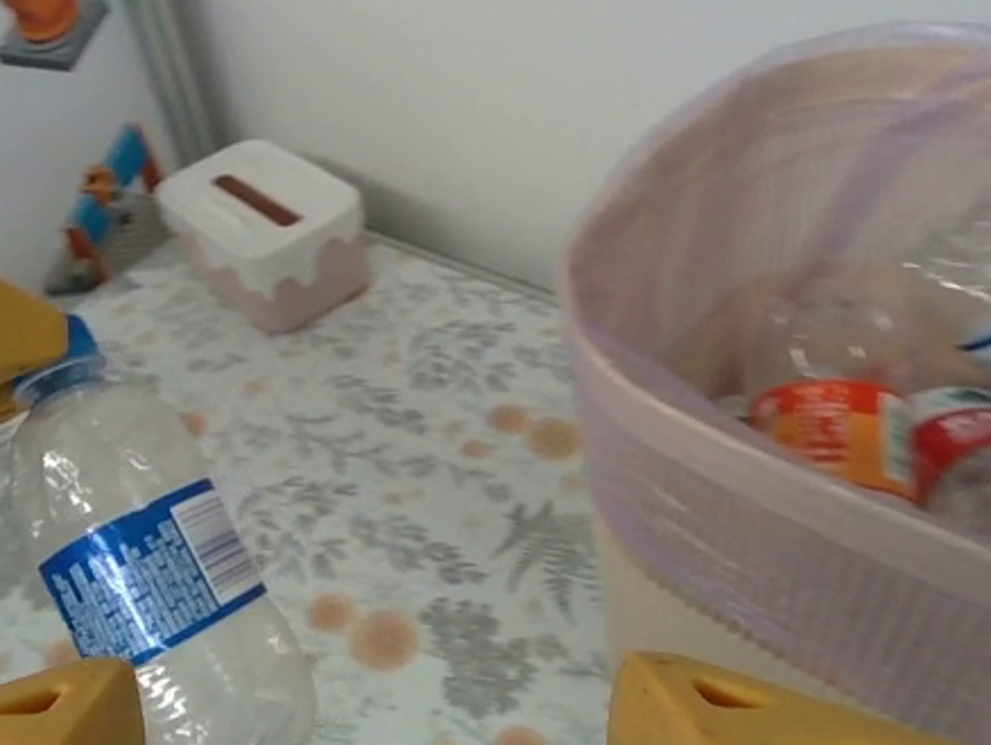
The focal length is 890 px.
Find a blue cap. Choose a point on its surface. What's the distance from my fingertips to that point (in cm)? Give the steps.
Where the fingertips would meet: pixel (376, 699), depth ~ 9.4 cm
Blue cap: pixel (84, 363), depth ~ 29.7 cm
Ahead = object depth - fingertip depth = 29.7 - 9.4 = 20.3 cm
Right of the fingertips ~ -9.6 cm
Down from the fingertips ~ -3.8 cm
Distance = sqrt(ahead**2 + right**2 + down**2) = sqrt(20.3**2 + (-9.6)**2 + (-3.8)**2) = 22.8 cm
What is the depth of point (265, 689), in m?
0.264
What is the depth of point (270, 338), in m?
0.786
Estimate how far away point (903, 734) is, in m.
0.072
